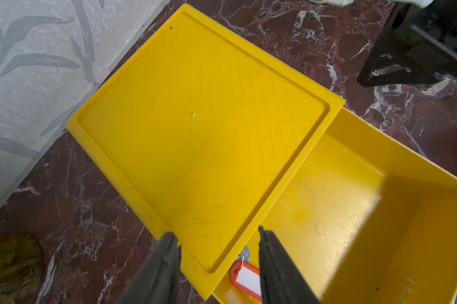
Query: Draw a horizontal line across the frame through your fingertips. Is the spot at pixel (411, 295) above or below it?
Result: below
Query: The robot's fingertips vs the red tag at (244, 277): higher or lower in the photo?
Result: higher
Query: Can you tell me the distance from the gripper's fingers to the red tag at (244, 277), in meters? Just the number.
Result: 0.15
